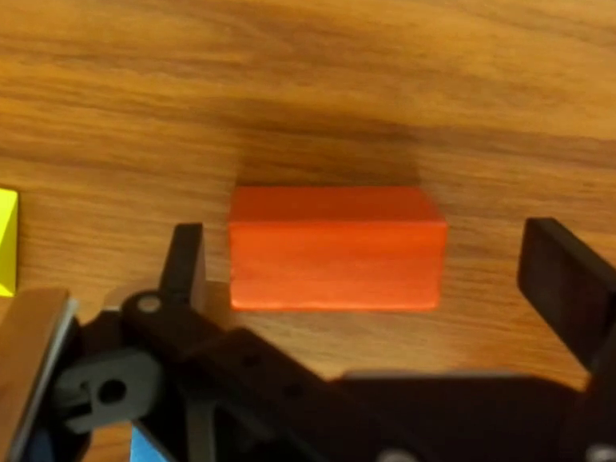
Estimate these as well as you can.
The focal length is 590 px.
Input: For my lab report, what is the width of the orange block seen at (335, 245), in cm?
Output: 3.7
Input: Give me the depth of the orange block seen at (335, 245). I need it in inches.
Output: 6.3
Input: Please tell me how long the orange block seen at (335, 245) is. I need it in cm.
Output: 5.8
